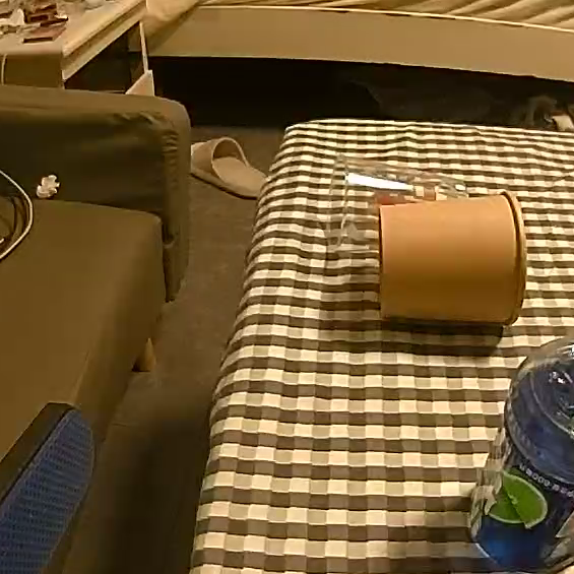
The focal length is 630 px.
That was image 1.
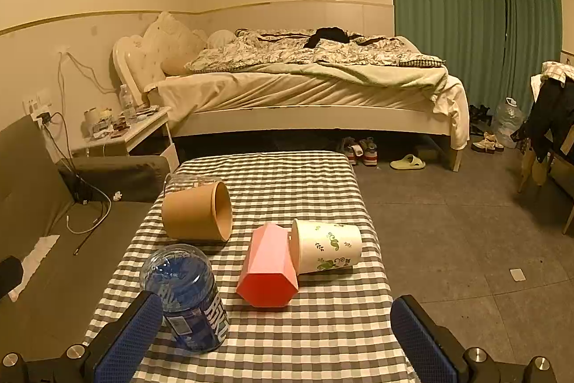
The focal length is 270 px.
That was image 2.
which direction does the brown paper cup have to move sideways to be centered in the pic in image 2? Right
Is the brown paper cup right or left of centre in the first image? Right
